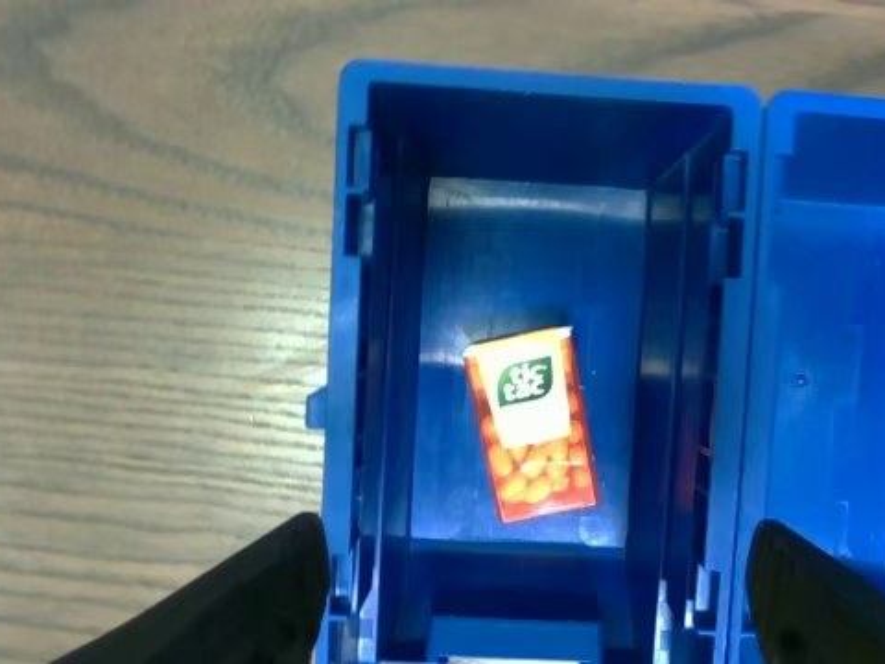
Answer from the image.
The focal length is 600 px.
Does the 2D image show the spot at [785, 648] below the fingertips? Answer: yes
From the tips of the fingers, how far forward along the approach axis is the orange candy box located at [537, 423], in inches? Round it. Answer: 4
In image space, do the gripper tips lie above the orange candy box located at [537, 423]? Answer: no
